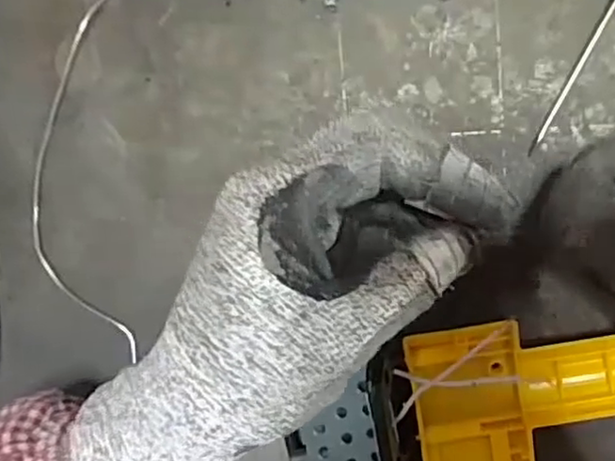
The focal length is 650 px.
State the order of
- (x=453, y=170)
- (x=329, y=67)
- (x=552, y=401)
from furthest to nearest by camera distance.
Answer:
(x=329, y=67), (x=552, y=401), (x=453, y=170)

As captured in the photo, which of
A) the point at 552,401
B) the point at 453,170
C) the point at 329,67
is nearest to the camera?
the point at 453,170

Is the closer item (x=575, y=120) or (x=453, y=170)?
(x=453, y=170)

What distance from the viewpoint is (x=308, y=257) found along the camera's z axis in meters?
0.200

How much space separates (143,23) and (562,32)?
0.580ft

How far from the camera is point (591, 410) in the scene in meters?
0.254

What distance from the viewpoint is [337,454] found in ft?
0.869

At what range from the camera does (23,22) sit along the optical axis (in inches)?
12.34

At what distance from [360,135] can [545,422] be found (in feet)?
0.499

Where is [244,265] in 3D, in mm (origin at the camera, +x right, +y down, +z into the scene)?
(-16, 11, 196)

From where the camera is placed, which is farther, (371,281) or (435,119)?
(435,119)

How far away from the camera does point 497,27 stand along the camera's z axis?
277 mm

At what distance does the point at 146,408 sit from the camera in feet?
0.698

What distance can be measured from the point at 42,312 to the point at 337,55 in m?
0.169

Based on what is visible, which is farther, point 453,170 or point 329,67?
point 329,67

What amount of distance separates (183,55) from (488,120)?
13.2 cm

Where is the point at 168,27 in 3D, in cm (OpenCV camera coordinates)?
(-5.3, -8.3, 30.3)

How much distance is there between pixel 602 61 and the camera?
26.8cm

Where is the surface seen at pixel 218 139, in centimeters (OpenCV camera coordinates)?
(-3.4, -3.8, 30.1)

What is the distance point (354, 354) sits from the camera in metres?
0.195

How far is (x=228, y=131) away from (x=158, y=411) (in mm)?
134

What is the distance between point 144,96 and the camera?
0.305m

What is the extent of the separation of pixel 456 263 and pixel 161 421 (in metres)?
0.103
